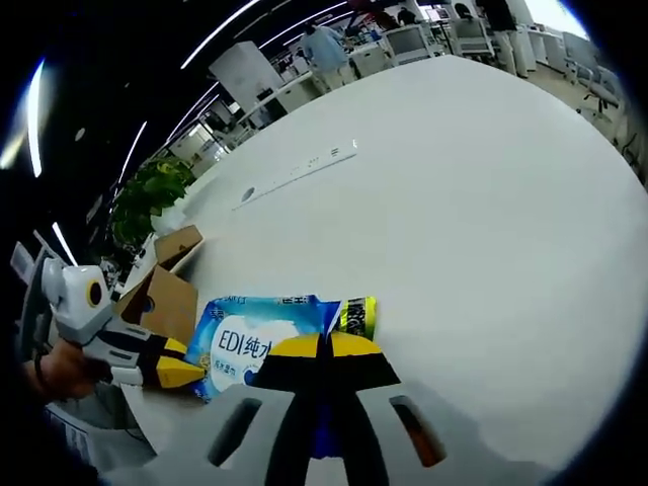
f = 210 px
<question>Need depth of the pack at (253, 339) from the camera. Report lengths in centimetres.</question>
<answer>14.0 centimetres.</answer>
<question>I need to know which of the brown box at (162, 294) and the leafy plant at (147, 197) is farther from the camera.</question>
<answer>The leafy plant.</answer>
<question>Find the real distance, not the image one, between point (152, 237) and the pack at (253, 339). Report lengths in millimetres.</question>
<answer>1505 millimetres.</answer>
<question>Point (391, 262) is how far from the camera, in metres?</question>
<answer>0.177 metres.</answer>
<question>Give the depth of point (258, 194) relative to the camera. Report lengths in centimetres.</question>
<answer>40.4 centimetres.</answer>
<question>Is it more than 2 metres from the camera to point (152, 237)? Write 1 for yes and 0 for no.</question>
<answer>0</answer>
